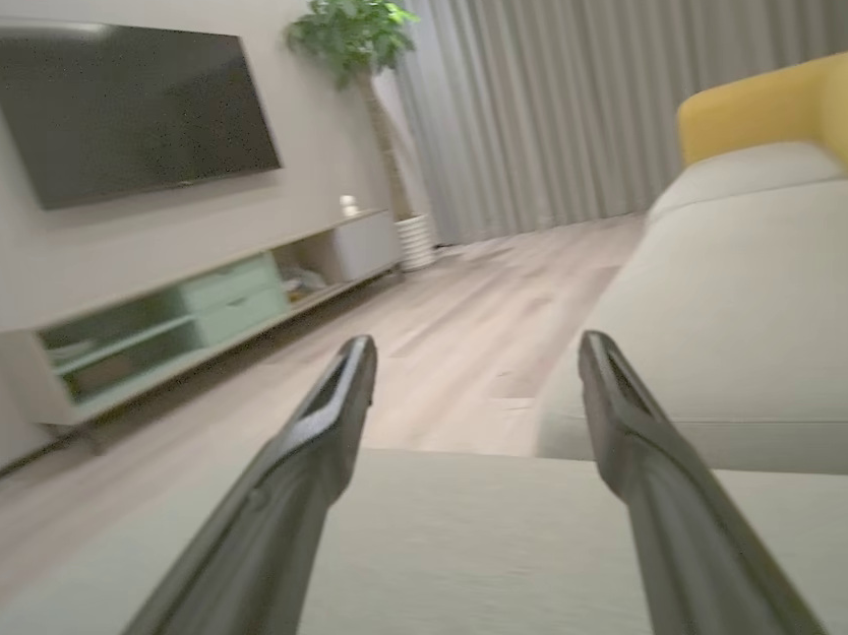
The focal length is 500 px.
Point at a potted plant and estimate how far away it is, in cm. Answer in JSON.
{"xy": [353, 15], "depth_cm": 291.5}
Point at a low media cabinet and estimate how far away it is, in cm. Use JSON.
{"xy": [204, 319], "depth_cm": 206.4}
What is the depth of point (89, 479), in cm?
156.7
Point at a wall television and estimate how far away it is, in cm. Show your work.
Position in the image: (125, 108)
Edge pixels: (4, 119), (250, 74)
Span in the image = √((250 − 4)² + (119 − 74)²) = 250 px
Physical span ≈ 114.3 cm
Distance = focal length × physical span ÷ span in the image = 500 × 114.3 ÷ 250 = 228.6 cm
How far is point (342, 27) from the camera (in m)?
2.97
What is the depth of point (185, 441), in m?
1.67
